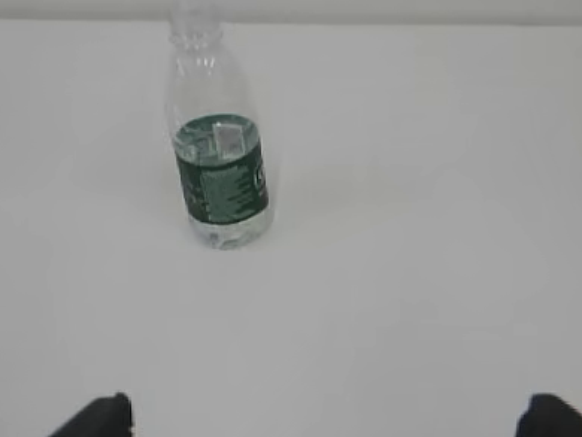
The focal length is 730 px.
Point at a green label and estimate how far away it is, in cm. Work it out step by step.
Location: (227, 193)
Edge pixels: (183, 194), (264, 179)
Size in pixels = √((264 − 183)² + (194 − 179)²) = 82 px
Physical size ≈ 5.7 cm
Depth = focal length × physical size ÷ size in pixels = 730 × 5.7 ÷ 82 = 50.7 cm
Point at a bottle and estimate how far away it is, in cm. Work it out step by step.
Location: (211, 114)
Edge pixels: (186, 6), (239, 245)
Size in pixels = √((239 − 186)² + (245 − 6)²) = 245 px
Physical size ≈ 16.7 cm
Depth = focal length × physical size ÷ size in pixels = 730 × 16.7 ÷ 245 = 49.8 cm
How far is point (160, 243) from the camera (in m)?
0.540
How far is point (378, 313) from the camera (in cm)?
48.8
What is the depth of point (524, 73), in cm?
68.1
